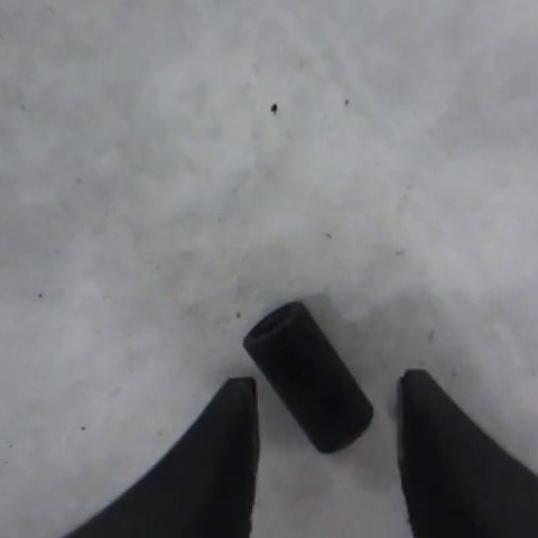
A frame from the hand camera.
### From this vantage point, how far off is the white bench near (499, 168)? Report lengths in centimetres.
13.5 cm

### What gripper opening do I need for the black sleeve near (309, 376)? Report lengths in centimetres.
1.7 cm

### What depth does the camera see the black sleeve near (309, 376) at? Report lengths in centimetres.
13.1 cm

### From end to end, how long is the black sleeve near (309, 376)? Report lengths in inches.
1.5 in

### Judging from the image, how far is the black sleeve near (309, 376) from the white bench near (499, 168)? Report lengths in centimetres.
6.8 cm

